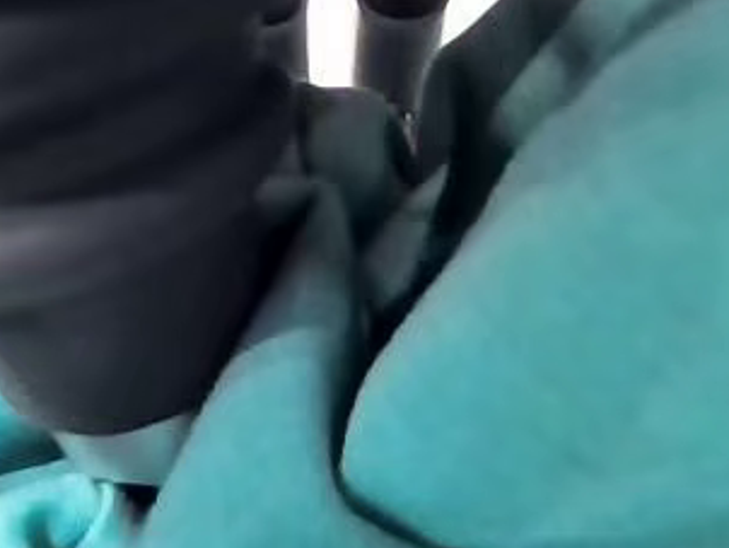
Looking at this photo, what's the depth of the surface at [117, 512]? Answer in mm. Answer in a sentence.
That's 67 millimetres.
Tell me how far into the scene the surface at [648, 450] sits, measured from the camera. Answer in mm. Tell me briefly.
About 61 millimetres.
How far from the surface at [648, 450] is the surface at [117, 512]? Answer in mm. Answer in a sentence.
My estimate is 48 millimetres.
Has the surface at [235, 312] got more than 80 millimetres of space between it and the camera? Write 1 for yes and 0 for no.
0
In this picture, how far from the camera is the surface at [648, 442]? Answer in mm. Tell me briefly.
Around 61 millimetres.
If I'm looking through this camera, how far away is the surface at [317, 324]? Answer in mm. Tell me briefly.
66 millimetres or so.
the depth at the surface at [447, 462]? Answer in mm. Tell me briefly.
Somewhere near 64 millimetres.
